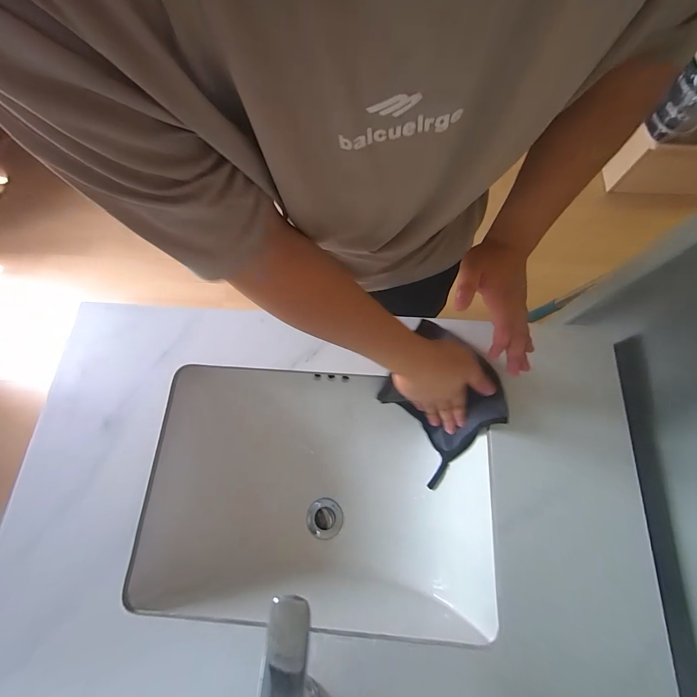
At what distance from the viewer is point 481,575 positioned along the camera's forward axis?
0.400 m

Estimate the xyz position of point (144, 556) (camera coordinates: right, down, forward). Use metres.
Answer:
(-0.251, 0.256, 0.403)

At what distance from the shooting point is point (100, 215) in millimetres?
1417

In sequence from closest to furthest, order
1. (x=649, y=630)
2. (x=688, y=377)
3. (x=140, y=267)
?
(x=649, y=630) → (x=688, y=377) → (x=140, y=267)

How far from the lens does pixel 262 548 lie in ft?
1.589

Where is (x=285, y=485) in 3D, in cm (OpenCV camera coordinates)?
(-10.0, 21.8, 52.0)

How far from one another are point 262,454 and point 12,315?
4.816ft

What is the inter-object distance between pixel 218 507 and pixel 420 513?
296mm

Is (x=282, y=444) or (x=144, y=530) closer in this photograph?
(x=144, y=530)

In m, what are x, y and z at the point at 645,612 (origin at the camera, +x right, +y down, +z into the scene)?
(0.334, 0.297, 0.368)

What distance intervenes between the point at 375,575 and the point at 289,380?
0.316m

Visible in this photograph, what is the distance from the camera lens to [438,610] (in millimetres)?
422

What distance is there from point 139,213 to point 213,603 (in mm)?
479

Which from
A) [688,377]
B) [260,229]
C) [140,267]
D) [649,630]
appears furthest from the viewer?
[140,267]

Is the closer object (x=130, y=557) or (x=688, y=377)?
(x=130, y=557)

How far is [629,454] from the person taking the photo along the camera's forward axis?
415 mm

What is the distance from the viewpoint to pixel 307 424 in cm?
54.7

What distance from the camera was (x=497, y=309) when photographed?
37.7cm

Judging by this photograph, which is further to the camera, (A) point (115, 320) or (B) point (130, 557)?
(A) point (115, 320)

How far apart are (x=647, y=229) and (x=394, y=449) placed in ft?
4.262

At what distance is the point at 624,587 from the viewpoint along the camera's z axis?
37.9cm

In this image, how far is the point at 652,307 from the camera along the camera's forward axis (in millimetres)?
507

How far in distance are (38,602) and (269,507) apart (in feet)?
0.877
